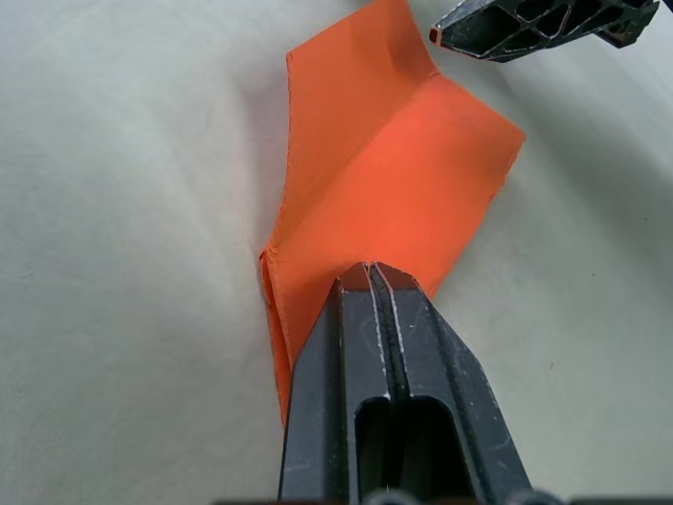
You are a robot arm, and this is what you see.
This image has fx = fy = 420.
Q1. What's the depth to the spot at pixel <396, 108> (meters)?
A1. Roughly 0.134 m.

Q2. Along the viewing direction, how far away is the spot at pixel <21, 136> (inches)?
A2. Roughly 3.5 in.

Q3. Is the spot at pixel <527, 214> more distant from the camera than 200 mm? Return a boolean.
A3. False

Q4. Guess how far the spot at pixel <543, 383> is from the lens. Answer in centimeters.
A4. Roughly 11.7 cm.

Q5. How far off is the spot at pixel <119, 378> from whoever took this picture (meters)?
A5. Roughly 0.078 m.

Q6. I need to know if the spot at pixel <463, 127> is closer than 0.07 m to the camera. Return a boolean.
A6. False

